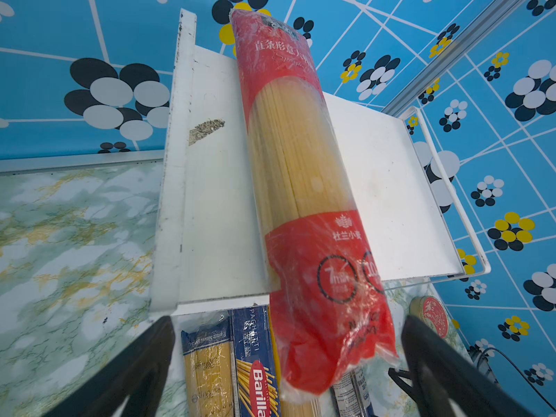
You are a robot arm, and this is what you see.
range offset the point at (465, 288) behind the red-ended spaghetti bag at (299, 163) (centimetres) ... 54.9
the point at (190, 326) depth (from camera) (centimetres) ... 41.9
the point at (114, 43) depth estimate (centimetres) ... 31.5
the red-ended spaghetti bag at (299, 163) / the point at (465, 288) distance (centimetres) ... 81.9
